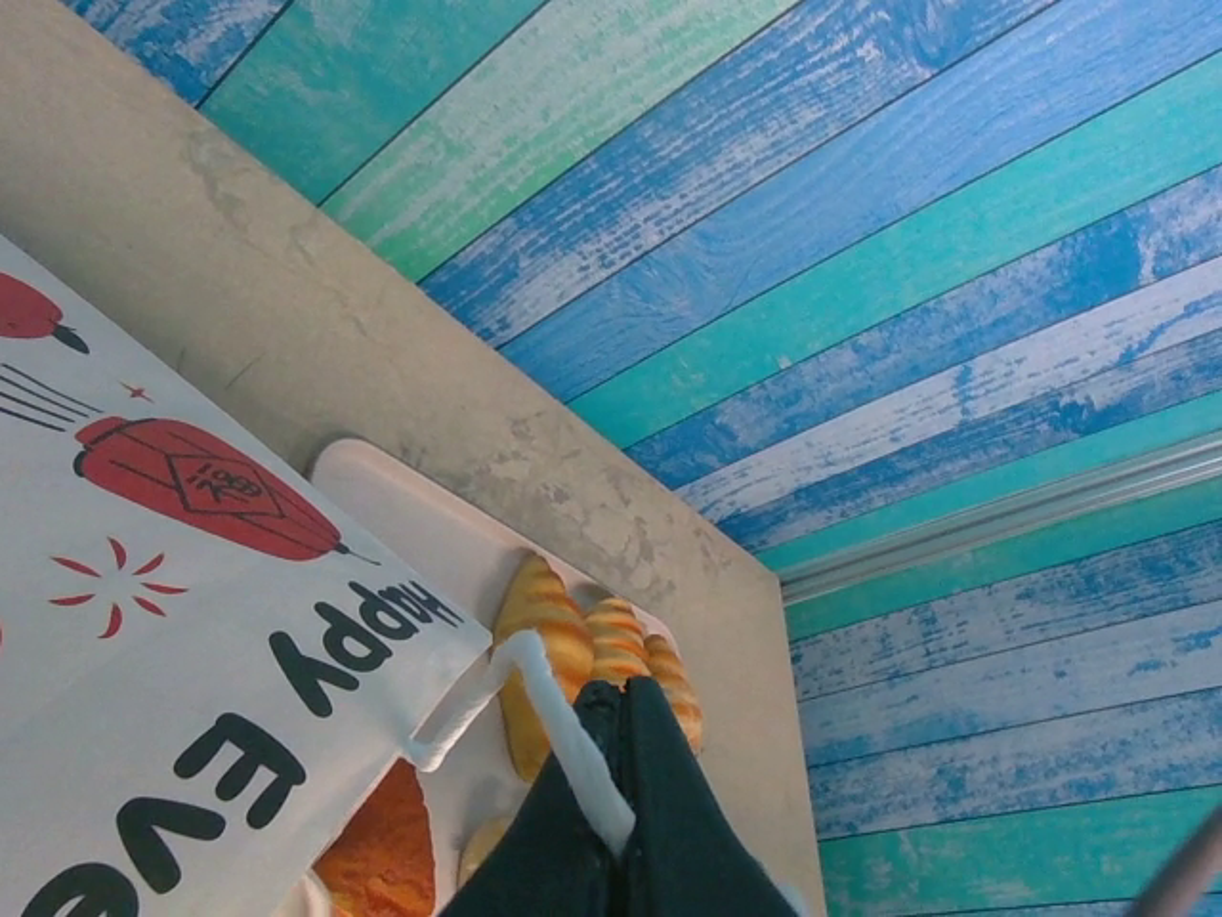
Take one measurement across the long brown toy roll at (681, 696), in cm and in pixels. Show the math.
Physical span: about 8.8 cm
Endpoints: (649, 636), (701, 734)
Apparent span = sqrt((701 - 649)^2 + (734 - 636)^2) = 111 px
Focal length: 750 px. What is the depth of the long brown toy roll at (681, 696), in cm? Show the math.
Depth = focal length * physical span / apparent span = 750 * 8.8 / 111 = 59.5 cm
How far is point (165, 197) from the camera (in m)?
0.42
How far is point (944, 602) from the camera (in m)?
0.89
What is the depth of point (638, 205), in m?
0.56
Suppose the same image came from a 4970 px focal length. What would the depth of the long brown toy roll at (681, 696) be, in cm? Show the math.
Depth = focal length * physical span / apparent span = 4970 * 8.8 / 111 = 394.0 cm
